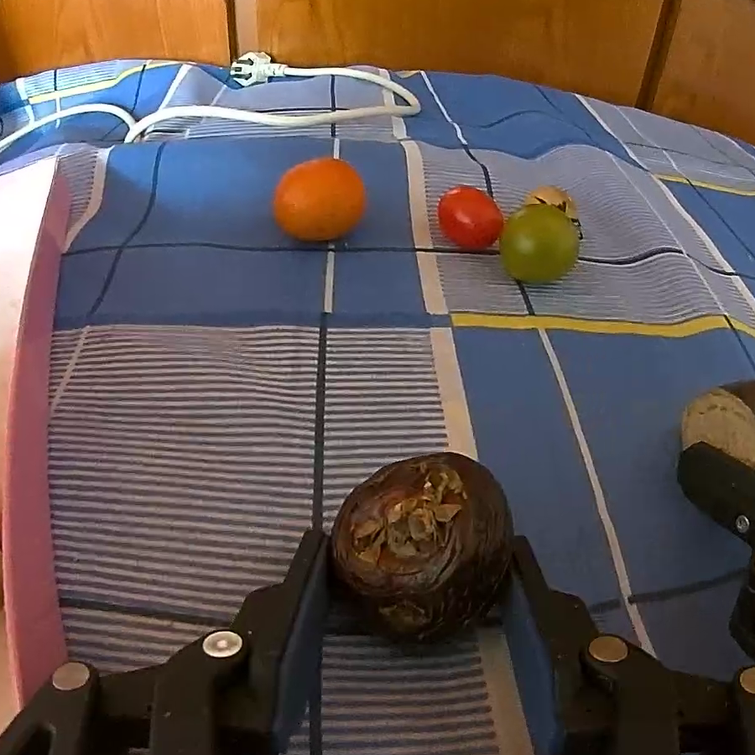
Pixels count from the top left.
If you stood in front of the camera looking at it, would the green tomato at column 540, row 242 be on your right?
no
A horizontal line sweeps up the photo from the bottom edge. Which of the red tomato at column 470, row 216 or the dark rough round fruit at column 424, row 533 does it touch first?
the dark rough round fruit
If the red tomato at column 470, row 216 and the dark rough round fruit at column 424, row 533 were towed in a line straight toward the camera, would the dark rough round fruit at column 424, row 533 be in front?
yes
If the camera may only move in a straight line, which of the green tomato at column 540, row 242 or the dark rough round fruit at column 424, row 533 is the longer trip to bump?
the green tomato
